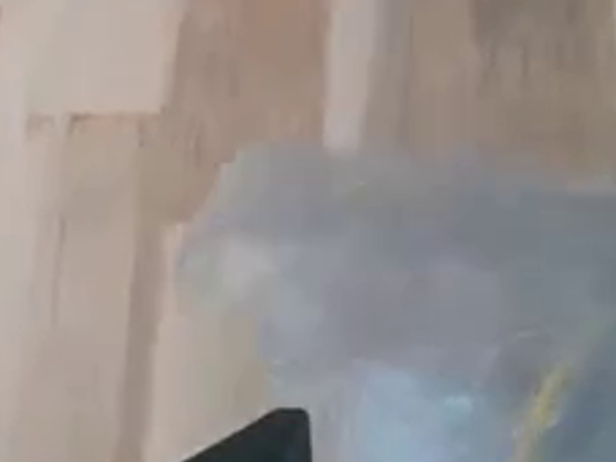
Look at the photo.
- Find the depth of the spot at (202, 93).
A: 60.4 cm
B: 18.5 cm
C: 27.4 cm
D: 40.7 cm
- C
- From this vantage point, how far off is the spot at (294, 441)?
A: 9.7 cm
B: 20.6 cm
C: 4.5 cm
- A
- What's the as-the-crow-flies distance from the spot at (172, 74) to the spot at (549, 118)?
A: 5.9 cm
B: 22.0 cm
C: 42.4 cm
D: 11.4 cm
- D
